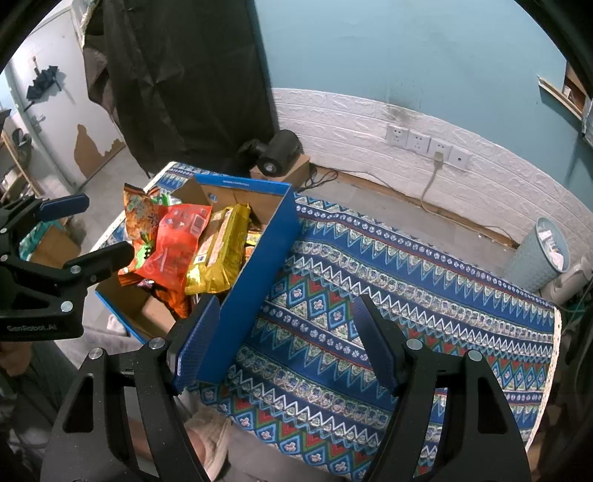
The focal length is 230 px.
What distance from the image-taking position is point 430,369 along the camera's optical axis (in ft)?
0.187

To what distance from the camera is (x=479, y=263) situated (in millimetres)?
679

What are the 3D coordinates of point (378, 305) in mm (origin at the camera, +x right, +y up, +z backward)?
(142, -102, -326)

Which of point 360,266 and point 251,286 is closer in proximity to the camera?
point 251,286

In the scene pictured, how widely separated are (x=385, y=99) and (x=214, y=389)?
90.8 cm

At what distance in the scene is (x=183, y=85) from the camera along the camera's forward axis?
1.714ft

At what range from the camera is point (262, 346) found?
29.5cm

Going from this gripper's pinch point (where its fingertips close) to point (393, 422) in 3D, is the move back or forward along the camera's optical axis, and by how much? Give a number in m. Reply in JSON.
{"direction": "back", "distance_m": 0.086}

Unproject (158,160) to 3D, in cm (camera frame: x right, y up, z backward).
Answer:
(-47.5, 29.3, -71.5)

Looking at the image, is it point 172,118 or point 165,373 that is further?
point 172,118

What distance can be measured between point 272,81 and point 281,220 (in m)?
0.794

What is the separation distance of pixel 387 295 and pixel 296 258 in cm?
16.2

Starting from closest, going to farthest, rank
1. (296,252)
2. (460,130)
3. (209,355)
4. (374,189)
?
(209,355) → (296,252) → (460,130) → (374,189)

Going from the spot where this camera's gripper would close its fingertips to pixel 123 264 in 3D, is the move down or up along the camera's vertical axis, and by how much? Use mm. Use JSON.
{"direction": "up", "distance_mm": 21}

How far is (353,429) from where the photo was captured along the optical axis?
21.7cm

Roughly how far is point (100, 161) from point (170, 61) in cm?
213.8

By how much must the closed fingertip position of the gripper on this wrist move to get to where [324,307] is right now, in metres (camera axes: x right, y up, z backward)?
(0.055, -0.063, -0.198)

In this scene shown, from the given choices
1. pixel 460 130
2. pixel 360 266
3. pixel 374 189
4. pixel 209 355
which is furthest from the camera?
pixel 374 189

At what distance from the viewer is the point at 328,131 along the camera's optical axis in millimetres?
875

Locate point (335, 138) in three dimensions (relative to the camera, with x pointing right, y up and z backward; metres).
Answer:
(0.203, 0.429, -0.883)

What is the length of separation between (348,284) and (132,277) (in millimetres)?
341

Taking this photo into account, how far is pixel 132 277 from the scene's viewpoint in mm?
293

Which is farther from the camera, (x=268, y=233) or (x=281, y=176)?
(x=281, y=176)

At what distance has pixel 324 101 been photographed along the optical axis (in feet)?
2.527

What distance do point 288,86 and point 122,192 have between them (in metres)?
1.383

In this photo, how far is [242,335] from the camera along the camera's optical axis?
30.3cm

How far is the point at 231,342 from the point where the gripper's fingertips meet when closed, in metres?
0.193
